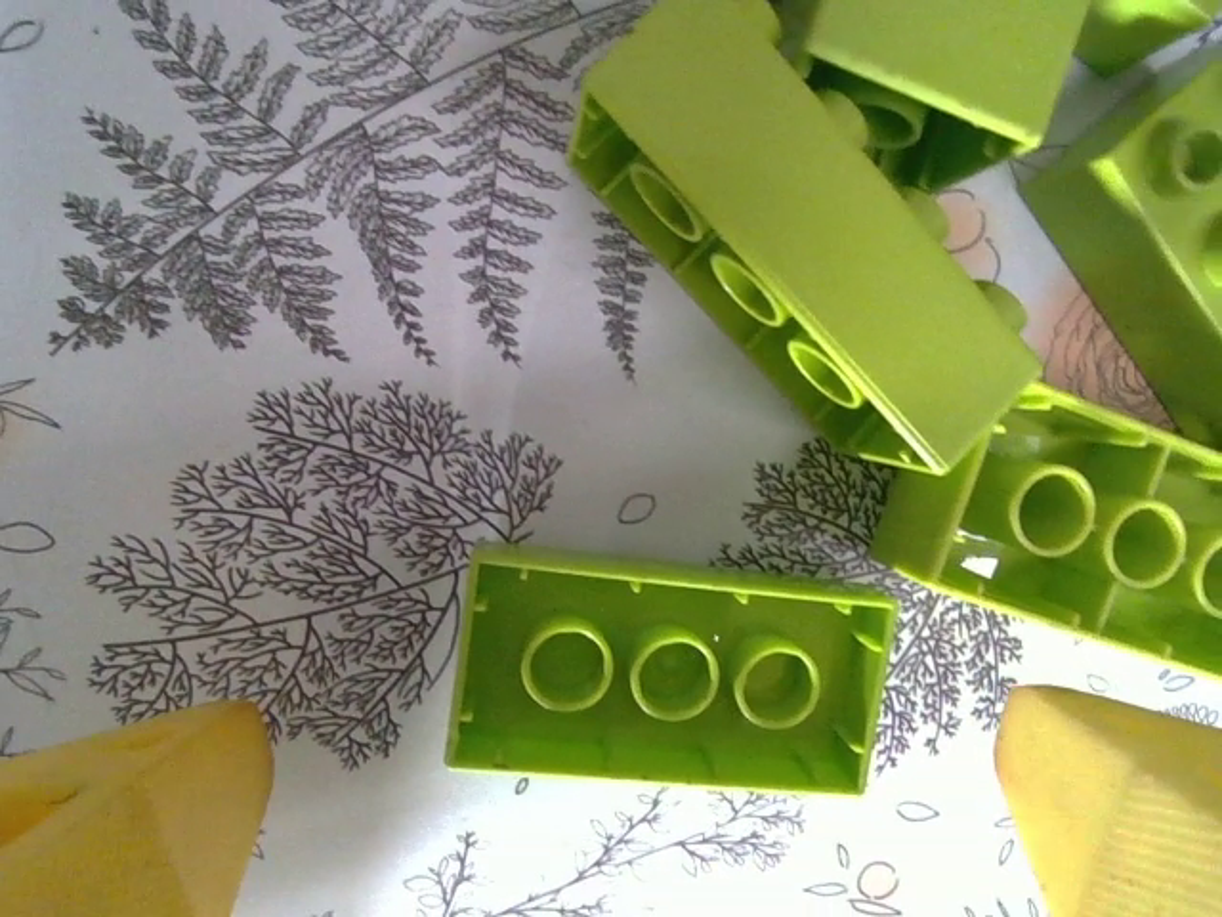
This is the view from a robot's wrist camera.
To check whether a tray fits between them, you run a ruler from the lime-green lego seen at <634, 669> toward the long lime-green brick seen at <1127, 205>. Which way in the picture does it point, right or left? Answer: right
To carry something from the lime-green lego seen at <634, 669> over to the long lime-green brick seen at <1127, 205>, which direction in the camera image does the arm travel, left or right? Answer: right
